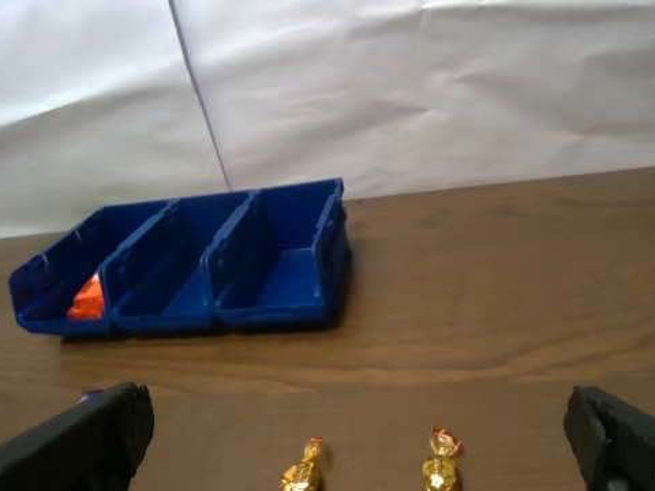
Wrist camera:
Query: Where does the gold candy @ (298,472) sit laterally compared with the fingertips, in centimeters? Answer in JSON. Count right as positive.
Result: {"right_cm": -4.1}
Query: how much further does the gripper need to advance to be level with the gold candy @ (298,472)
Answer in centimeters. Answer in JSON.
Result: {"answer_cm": 9.5}
